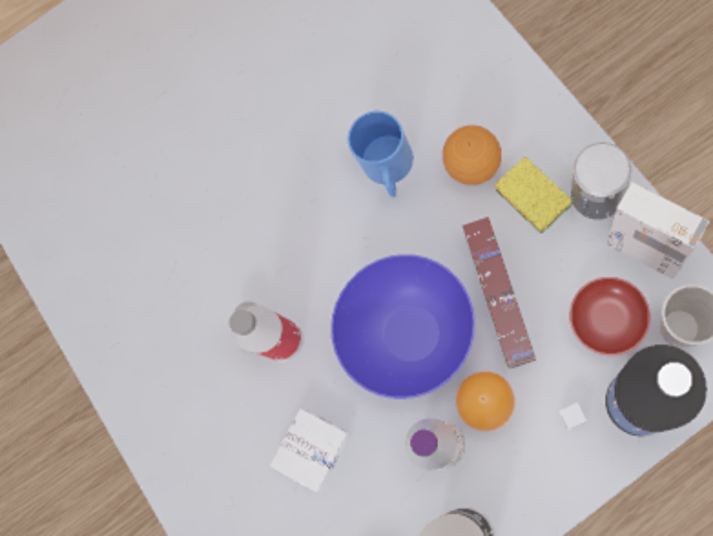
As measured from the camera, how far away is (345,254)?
1.161m

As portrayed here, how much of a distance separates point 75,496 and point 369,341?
40.82 inches

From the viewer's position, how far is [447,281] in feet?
3.511

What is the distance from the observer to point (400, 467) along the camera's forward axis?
107.3 cm

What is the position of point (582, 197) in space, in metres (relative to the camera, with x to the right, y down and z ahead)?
(0.297, -0.092, 1.023)

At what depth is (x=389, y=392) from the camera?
1044mm

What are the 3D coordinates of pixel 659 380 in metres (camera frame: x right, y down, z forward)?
(0.285, 0.106, 0.728)

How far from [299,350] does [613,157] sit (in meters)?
0.503

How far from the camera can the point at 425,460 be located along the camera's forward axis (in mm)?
928

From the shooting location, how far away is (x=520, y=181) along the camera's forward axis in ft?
3.609

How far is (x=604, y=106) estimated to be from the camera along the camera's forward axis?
69.45 inches

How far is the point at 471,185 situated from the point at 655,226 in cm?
29.0

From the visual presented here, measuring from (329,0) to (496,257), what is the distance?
0.509 meters

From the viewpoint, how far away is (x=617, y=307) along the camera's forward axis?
1.050 m

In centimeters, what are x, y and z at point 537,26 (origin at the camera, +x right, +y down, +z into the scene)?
(42.6, -57.1, 184.7)

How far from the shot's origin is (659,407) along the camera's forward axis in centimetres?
76.3
